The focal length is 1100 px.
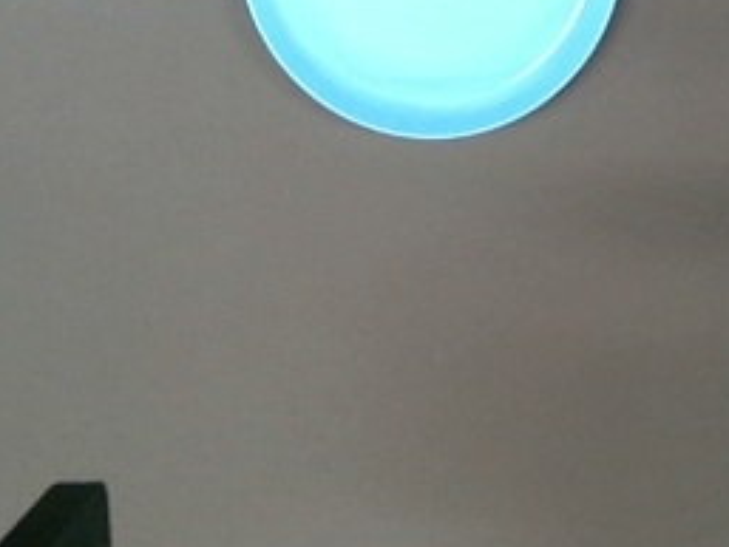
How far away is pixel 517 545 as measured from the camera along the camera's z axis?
24.68 inches

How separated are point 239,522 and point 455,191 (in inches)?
8.89

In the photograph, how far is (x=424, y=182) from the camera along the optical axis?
1.866 ft

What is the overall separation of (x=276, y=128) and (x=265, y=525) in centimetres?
22.5

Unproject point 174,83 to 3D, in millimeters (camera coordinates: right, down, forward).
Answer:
(-96, -98, 571)

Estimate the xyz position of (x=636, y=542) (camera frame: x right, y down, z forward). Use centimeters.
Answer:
(15.2, 14.9, 61.7)

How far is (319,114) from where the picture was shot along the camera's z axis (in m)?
0.566

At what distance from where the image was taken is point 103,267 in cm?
60.7

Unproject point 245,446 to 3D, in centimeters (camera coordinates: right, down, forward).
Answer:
(-6.3, 9.3, 62.9)

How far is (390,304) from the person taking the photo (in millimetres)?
592

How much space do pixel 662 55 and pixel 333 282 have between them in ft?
0.683

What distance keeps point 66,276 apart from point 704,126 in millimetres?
345

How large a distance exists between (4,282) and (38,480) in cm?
11.5

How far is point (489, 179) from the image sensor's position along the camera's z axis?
56.4 cm

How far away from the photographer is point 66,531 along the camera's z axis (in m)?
0.146

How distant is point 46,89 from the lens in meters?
0.581

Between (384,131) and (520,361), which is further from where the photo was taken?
(520,361)

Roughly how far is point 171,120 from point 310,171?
76 millimetres

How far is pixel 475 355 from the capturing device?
59.5 cm
